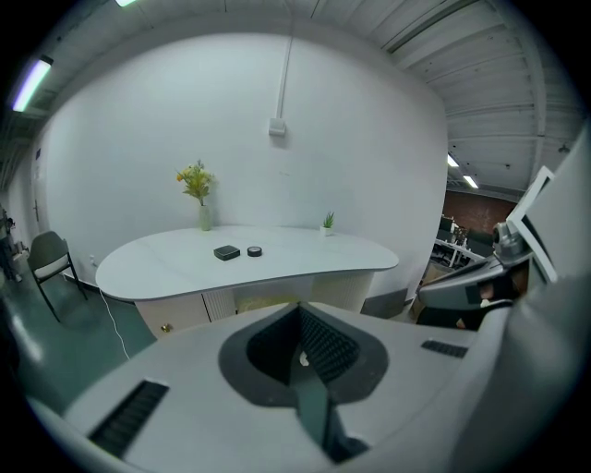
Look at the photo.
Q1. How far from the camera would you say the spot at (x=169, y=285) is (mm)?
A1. approx. 257 mm

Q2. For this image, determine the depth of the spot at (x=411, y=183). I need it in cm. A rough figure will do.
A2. approx. 91 cm

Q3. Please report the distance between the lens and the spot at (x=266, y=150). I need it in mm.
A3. approx. 663 mm

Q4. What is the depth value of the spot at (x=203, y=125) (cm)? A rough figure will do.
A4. approx. 54 cm

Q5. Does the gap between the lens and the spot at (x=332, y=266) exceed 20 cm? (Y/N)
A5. Y

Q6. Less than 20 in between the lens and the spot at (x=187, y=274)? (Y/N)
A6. Y

